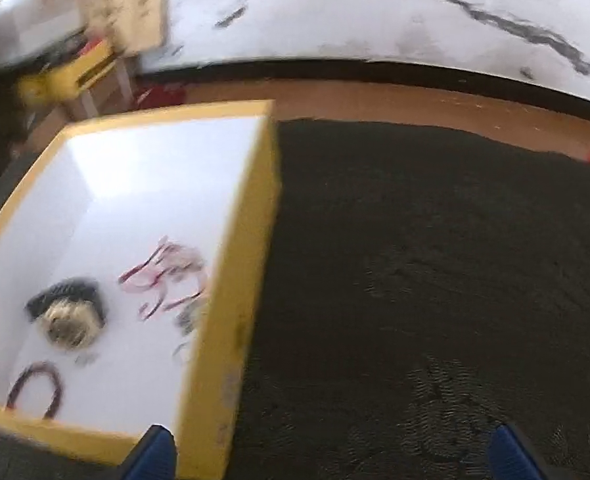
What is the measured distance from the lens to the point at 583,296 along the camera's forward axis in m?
0.328

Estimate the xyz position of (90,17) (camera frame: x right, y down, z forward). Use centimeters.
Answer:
(-84.2, -95.6, 133.2)

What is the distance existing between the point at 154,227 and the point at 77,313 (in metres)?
0.137

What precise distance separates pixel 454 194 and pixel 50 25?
57.70 inches

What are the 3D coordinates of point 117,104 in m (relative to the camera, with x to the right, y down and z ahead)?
(-0.702, -0.561, 1.435)

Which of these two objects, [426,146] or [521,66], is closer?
[426,146]

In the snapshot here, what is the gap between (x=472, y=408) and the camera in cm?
26.6

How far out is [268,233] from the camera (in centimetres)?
40.5

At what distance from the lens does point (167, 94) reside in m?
1.492

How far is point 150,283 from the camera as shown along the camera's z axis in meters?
0.368

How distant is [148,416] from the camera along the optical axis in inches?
10.99

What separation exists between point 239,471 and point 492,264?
0.971ft

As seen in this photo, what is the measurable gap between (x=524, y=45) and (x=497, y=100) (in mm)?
292

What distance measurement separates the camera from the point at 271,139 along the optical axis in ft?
1.261

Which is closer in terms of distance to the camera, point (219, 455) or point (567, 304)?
point (219, 455)

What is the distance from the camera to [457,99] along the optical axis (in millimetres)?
1517
